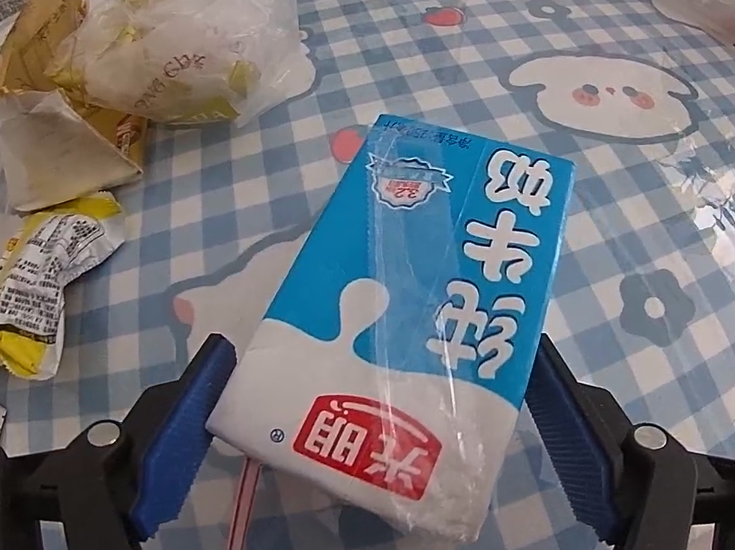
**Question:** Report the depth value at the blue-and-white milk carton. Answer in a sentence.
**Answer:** Seen from the camera, the blue-and-white milk carton lies at a depth of 10.6 centimeters.

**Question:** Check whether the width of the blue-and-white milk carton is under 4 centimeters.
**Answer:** No

